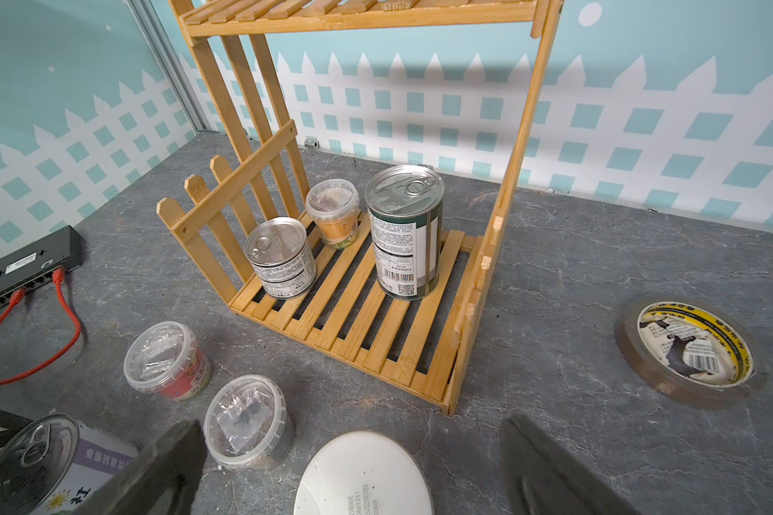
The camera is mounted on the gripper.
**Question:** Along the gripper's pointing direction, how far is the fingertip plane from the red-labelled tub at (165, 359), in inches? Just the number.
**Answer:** 7.4

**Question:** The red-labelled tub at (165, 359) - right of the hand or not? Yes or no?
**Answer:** no

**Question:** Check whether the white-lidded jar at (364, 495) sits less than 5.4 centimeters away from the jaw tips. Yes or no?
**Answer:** no

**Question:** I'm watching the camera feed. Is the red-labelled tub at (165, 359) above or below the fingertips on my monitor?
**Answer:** above

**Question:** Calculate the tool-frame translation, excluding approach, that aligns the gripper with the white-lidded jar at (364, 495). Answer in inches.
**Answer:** 0.3 right / 4.6 down

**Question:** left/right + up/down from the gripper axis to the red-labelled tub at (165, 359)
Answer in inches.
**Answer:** 7.7 left / 5.5 down

